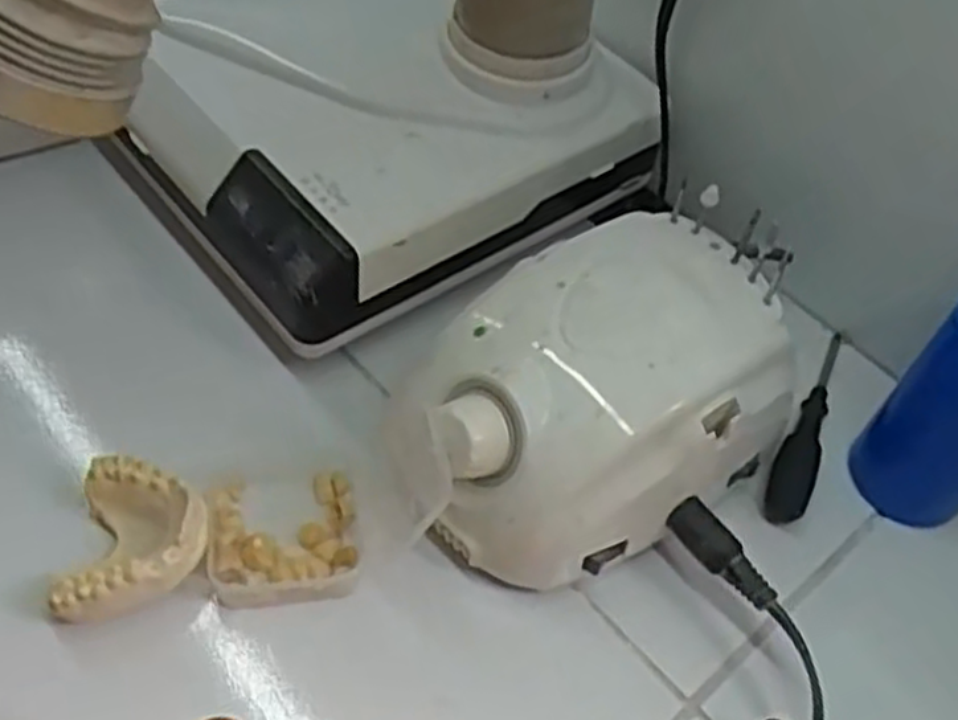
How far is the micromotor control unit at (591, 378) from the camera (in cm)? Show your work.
Edge pixels: (416, 535), (772, 284)
Actual size: about 16.5 cm
Size in pixels = sqrt((772 - 416)^2 + (535 - 284)^2) = 436 px
Focal length: about 960 px
Distance = focal length * actual size / size in pixels = 960 * 16.5 / 436 = 36.3 cm
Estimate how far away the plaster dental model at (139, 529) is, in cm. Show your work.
Edge pixels: (107, 454), (107, 618)
Actual size: about 5.8 cm
Size in pixels = 618 - 454 = 164 px
Distance = focal length * actual size / size in pixels = 960 * 5.8 / 164 = 34.0 cm
